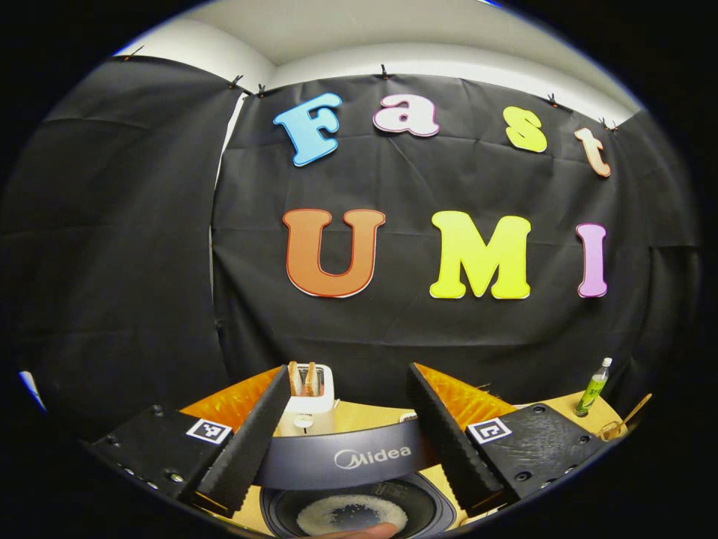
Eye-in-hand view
Question: Let me know the depth of point 159,232. Give it in millimetres. Roughly is fine. Don't use digits.
Answer: five hundred forty-three millimetres

Question: Let me know the depth of point 343,171. Give it in millimetres. Roughly is fine. Don't use digits.
Answer: seven hundred twenty-nine millimetres

Question: Let me know the depth of point 217,143. Give it in millimetres. Roughly is fine. Don't use digits.
Answer: six hundred seventy-nine millimetres

Question: Let me know the depth of point 525,168. Give it in millimetres. Roughly is fine. Don't use digits.
Answer: six hundred twenty-nine millimetres

Question: Let me know the depth of point 534,195. Give it in millimetres. Roughly is fine. Don't use digits.
Answer: six hundred thirty-eight millimetres

Question: Let me know the depth of point 289,333. Give it in millimetres. Roughly is fine. Don't use digits.
Answer: seven hundred sixteen millimetres

Question: How far into the scene is point 304,378, counting from the camera (millimetres)? Roughly is fine. Don't use digits.
Answer: four hundred eighty-nine millimetres

Question: Report the point-to-point distance between point 525,168 and point 304,378. Give it in millimetres. Roughly is fine. Don't use digits.
Answer: one thousand eighteen millimetres

